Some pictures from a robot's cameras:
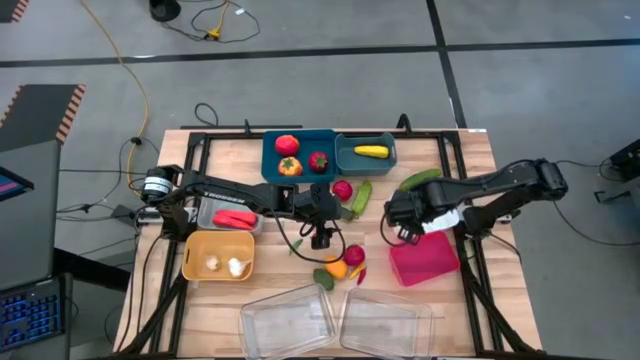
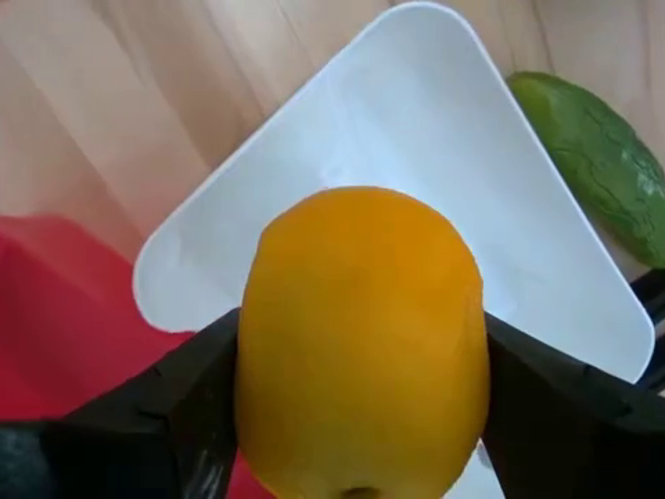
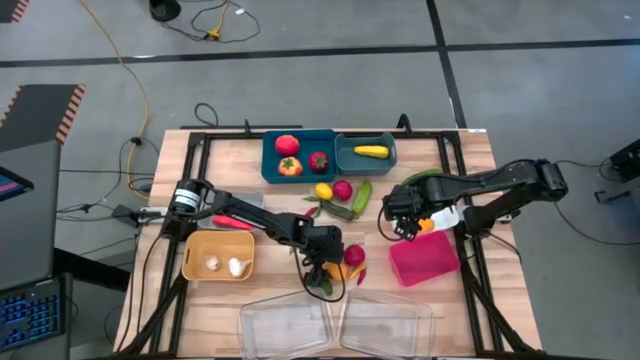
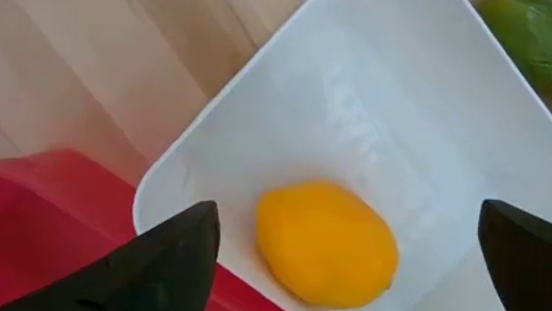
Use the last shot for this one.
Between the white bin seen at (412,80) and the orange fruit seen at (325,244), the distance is 10.2 centimetres.
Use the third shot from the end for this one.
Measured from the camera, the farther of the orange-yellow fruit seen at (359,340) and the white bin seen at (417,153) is the white bin.
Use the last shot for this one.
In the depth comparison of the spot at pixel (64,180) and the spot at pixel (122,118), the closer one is the spot at pixel (64,180).
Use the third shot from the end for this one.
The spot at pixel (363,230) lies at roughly 8.7 centimetres from the camera.
